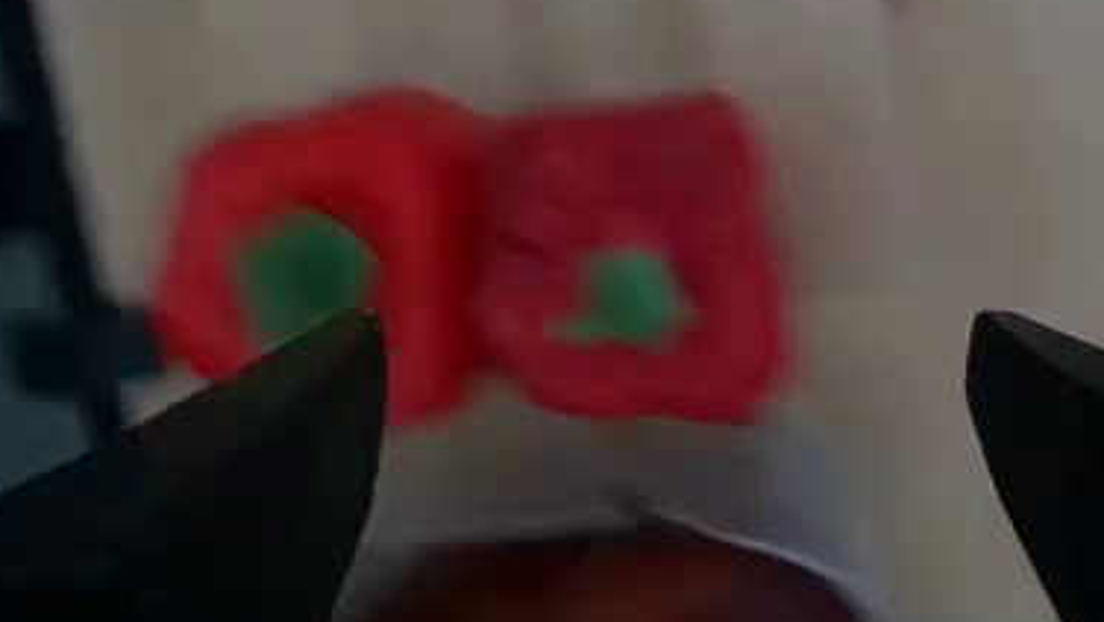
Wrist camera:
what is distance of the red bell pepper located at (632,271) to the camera 0.175 m
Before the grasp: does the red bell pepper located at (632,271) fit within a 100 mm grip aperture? Yes
